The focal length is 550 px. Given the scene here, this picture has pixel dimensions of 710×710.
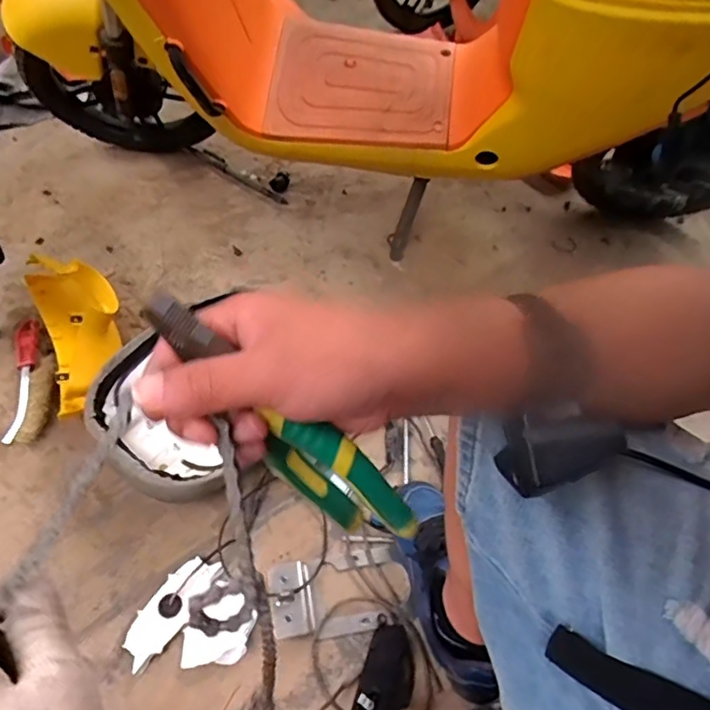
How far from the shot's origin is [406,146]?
114.1cm

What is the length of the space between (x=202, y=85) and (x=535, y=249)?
3.103 feet

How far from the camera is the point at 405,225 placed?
131.9 cm

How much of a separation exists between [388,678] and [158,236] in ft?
3.141

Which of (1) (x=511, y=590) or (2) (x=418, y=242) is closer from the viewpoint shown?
(1) (x=511, y=590)

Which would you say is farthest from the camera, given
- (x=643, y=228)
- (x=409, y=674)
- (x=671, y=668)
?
(x=643, y=228)

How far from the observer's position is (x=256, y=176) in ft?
4.439

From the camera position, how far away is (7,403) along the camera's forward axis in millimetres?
906

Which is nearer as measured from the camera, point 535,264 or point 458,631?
point 458,631

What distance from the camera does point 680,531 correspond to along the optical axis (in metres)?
0.348

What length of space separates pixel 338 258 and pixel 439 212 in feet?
1.149

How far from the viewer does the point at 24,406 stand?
89.8 cm

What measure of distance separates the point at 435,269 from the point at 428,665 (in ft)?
2.883

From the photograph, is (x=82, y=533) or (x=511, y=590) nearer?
(x=511, y=590)

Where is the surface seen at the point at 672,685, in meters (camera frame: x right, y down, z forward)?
(0.202, 0.211, 0.350)

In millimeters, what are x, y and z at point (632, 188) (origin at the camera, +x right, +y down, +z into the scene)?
(723, -434, 1432)

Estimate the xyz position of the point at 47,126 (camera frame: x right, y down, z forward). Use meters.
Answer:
(-0.765, -0.569, 1.368)

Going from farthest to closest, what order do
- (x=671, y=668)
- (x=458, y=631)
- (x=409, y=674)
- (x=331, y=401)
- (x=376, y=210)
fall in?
(x=376, y=210), (x=409, y=674), (x=458, y=631), (x=671, y=668), (x=331, y=401)

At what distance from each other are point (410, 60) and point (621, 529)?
1.091m

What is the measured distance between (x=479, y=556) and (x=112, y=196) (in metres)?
1.194

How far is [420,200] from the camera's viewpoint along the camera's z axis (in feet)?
4.450

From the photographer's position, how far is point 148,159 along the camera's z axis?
138.2 centimetres

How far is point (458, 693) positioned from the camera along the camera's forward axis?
0.722m
